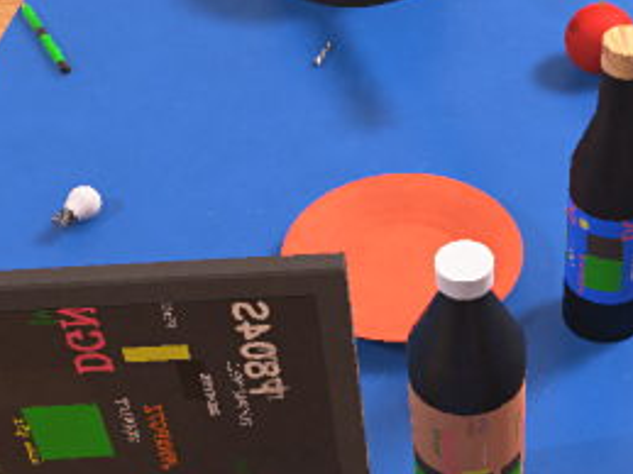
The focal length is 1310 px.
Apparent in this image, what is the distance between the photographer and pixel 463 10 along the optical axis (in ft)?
3.948

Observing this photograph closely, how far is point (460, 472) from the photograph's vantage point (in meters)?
0.736

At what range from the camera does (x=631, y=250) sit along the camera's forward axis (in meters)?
0.834

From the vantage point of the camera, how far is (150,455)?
41.8 cm
